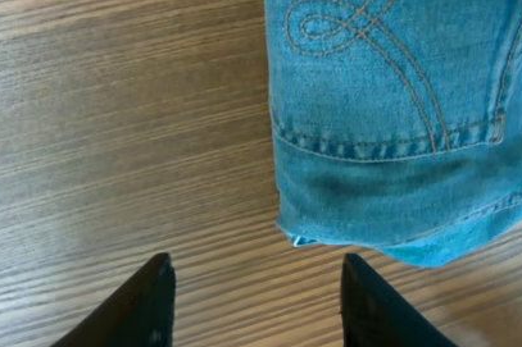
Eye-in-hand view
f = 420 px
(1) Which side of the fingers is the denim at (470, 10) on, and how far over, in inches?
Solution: In the left-right direction, the denim at (470, 10) is displaced from the claw by 4.0 in right.
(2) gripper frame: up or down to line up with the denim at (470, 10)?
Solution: To aim directly at the denim at (470, 10), the end effector must shift, in its own frame, up.
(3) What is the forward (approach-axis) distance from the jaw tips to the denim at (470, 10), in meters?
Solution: Along the gripper's pointing direction, the denim at (470, 10) lies ahead of the fingertips by 0.136 m.
